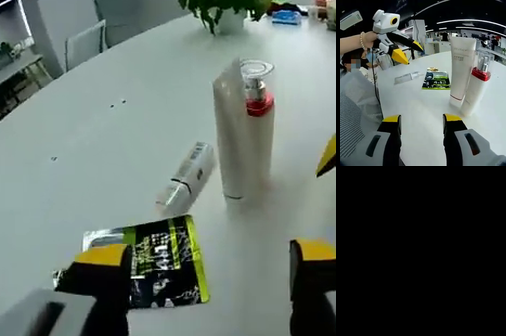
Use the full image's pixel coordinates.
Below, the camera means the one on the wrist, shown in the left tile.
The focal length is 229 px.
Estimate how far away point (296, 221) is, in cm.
26.0
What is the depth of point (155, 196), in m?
0.326
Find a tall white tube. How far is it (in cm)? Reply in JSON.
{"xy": [233, 140], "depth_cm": 20.7}
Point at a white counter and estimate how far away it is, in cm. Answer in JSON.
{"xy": [66, 160], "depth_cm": 42.0}
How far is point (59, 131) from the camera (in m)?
0.518
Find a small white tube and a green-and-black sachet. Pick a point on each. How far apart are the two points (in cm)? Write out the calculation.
Small white tube: pixel (185, 176), depth ≈ 30.9 cm
Green-and-black sachet: pixel (158, 262), depth ≈ 24.2 cm
Difference across the image ≈ 10.2 cm
Depth difference = 30.9 − 24.2 = 6.7 cm
Straight-line distance = √(difference across the image² + depth difference²) = √(10.2² + 6.7²) = 12.2 cm
